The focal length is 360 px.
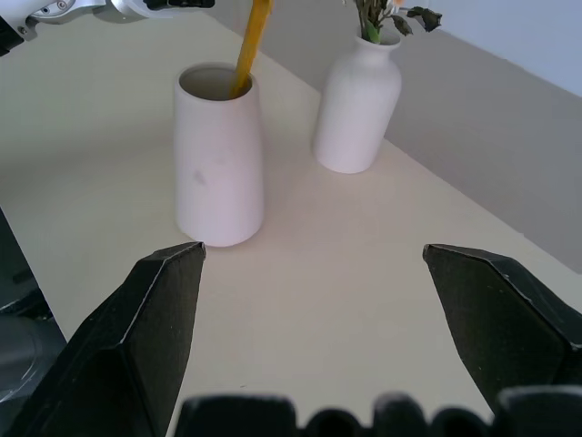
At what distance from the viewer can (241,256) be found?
330 mm

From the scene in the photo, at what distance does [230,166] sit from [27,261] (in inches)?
7.83

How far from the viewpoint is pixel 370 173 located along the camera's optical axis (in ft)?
1.422

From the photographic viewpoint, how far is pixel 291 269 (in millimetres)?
329

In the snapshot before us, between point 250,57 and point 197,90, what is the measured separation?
1.79 inches

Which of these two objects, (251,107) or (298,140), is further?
(298,140)

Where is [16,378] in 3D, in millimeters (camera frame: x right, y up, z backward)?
(-312, -186, -412)

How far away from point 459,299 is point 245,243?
10.45 inches

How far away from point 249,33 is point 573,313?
0.232 metres

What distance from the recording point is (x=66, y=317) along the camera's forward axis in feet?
0.907

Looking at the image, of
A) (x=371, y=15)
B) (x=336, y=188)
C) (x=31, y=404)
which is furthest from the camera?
(x=336, y=188)

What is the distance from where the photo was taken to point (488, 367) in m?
0.075

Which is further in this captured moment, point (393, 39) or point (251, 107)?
point (393, 39)

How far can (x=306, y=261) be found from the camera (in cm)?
33.7

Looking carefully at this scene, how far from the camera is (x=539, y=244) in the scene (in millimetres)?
400

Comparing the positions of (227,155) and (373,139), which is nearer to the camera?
(227,155)

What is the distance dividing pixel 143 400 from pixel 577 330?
76mm

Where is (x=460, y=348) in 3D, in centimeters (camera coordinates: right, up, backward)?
(4.2, -3.1, -8.6)

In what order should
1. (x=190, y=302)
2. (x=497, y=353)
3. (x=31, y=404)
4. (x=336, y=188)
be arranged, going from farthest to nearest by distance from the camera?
(x=336, y=188) > (x=190, y=302) > (x=497, y=353) > (x=31, y=404)

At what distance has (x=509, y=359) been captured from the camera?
6.9 centimetres

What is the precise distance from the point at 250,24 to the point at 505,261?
0.217m

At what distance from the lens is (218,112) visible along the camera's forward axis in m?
0.236

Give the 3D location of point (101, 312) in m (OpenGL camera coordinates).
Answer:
(-0.033, -0.017, -0.064)
